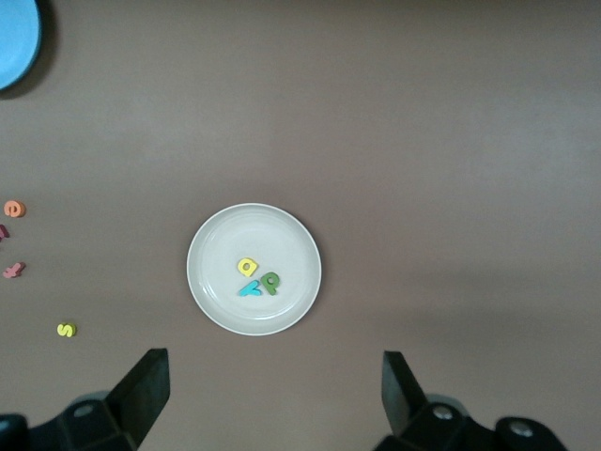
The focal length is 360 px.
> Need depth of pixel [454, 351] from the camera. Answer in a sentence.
In this image, the depth of pixel [454, 351] is roughly 21.8 in.
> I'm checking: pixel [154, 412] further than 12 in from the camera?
no
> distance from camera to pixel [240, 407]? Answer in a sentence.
Looking through the camera, pixel [240, 407] is about 23.0 in away.
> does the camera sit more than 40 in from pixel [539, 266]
no
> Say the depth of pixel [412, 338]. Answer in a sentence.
The z-distance from the camera to pixel [412, 338] is 21.8 in.
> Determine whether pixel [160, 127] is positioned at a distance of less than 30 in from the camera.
yes
